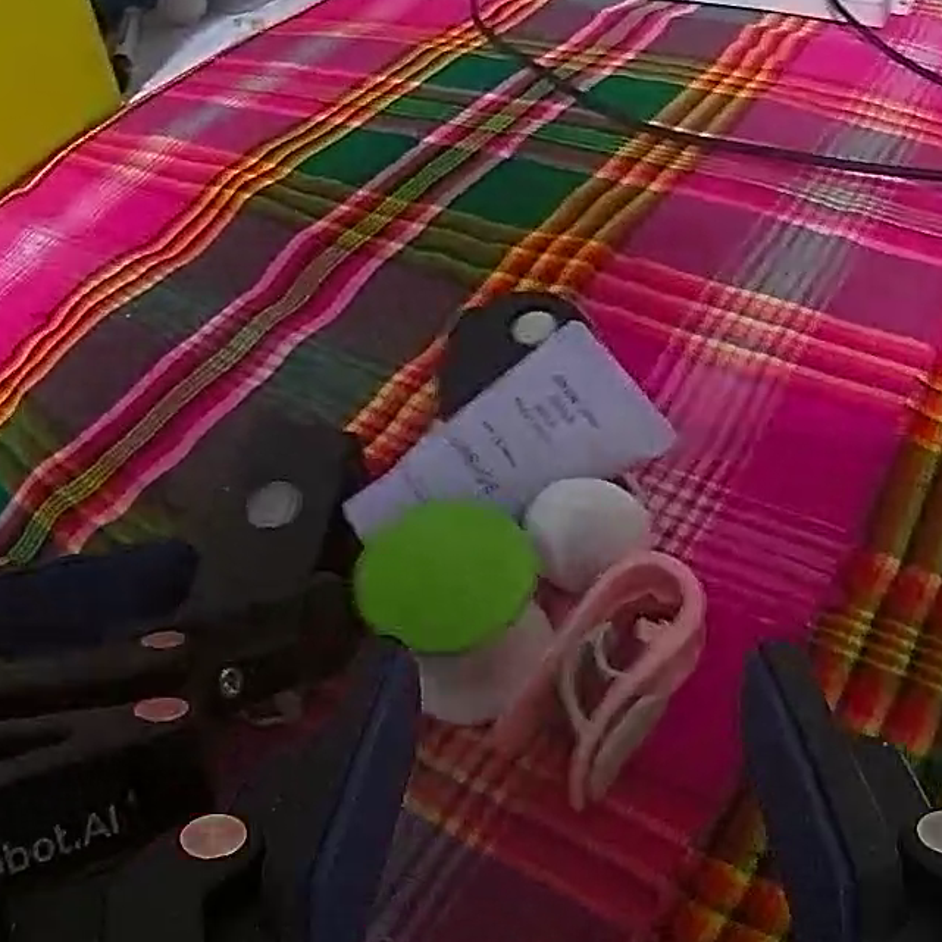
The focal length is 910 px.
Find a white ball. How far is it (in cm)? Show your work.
Pixel: (581, 519)
Opposite edges: (554, 484), (612, 567)
Apparent span = √((612 − 554)² + (567 − 484)²) = 101 px
True span ≈ 2.0 cm
Depth = focal length × true span / apparent span = 910 × 2.0 / 101 = 18.0 cm
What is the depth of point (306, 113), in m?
0.361
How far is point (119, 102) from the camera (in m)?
0.410
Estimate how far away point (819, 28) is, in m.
0.380
